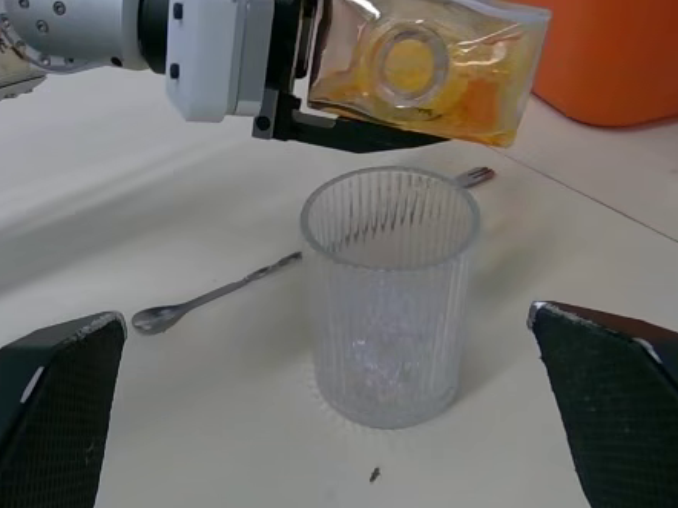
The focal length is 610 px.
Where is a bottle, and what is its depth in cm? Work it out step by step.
Pixel: (436, 65)
Opposite edges: (316, 41), (530, 79)
Apparent span = sqrt((530 - 316)**2 + (79 - 41)**2) = 217 px
Physical span ~ 8.4 cm
Distance = focal length * physical span / apparent span = 610 * 8.4 / 217 = 23.6 cm
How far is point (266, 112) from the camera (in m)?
0.25
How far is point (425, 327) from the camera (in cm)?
23.1
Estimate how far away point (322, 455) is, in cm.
26.0
